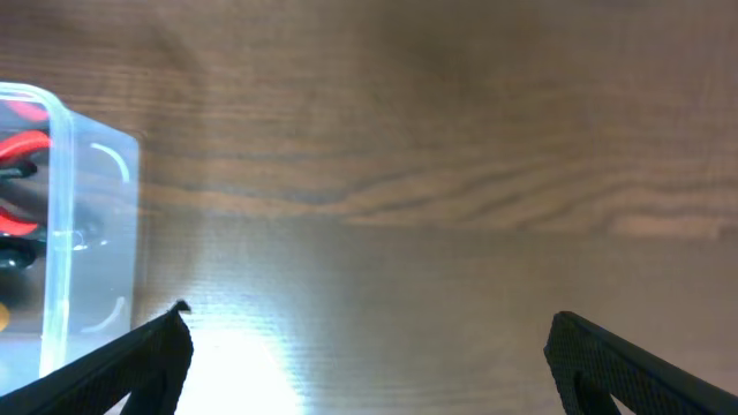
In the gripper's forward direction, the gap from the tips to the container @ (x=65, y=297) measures 9 cm.
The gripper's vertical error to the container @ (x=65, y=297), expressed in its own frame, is 6 cm down.
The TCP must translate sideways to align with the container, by 16 cm left.
